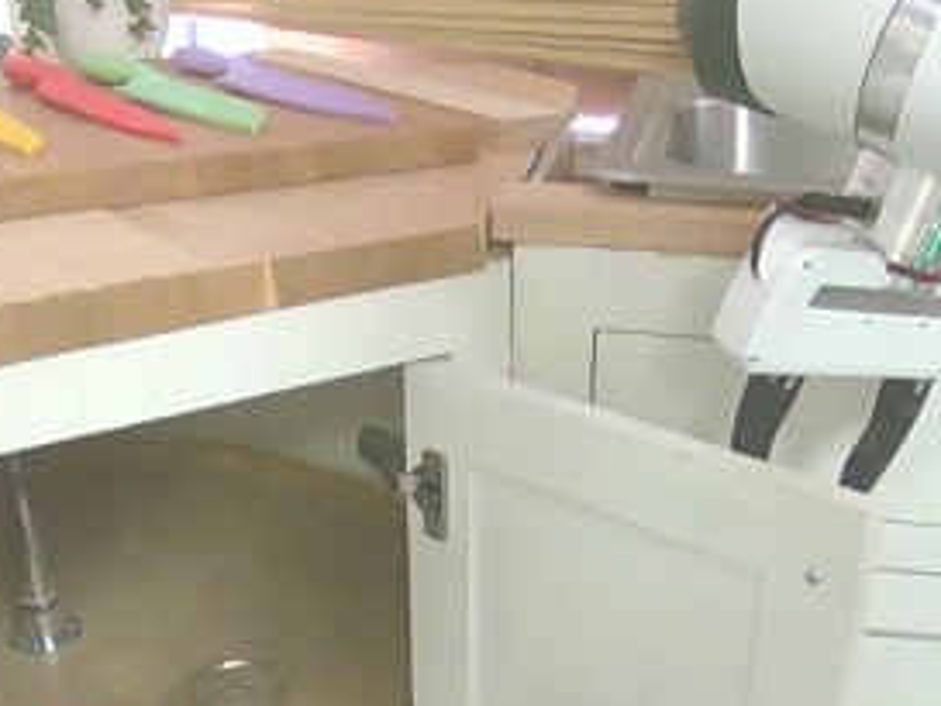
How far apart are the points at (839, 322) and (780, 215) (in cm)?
7.4
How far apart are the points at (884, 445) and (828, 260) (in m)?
0.158
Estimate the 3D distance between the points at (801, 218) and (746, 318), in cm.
5.7
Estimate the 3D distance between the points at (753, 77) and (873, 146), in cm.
6.4
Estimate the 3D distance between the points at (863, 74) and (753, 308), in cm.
13.9
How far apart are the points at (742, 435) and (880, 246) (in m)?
0.131
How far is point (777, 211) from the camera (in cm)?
67.5
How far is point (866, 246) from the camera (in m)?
0.698
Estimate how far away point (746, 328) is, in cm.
69.7
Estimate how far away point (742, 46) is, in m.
0.610
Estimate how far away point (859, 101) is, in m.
0.596
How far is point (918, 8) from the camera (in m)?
0.571
